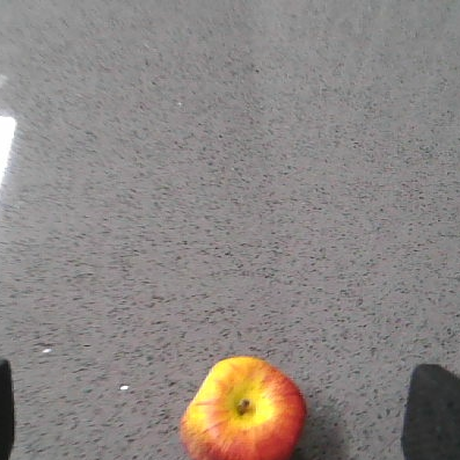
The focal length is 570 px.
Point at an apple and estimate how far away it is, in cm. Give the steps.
Position in the image: (245, 416)
Endpoints: (196, 394), (291, 452)
Span in pixels = √((291 − 196)² + (452 − 394)²) = 111 px
Physical span ≈ 5.9 cm
Distance = focal length × physical span / span in pixels = 570 × 5.9 / 111 = 30.3 cm
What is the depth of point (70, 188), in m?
0.498
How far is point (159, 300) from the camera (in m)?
0.429
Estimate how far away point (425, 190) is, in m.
0.516
